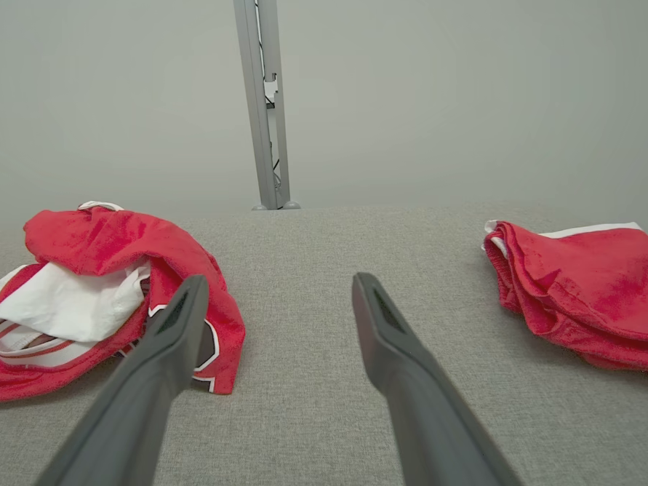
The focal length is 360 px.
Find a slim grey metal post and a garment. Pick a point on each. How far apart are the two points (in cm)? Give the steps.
Slim grey metal post: at (244, 12), depth ≈ 60.7 cm
Garment: at (96, 239), depth ≈ 25.0 cm
Gap across the image ≈ 41.0 cm
Depth gap = 60.7 - 25.0 = 35.7 cm
Distance = √(gap across the image² + depth gap²) = √(41.0² + 35.7²) = 54.4 cm
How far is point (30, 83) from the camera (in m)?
0.691
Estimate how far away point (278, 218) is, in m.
0.471
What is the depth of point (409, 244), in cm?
38.0
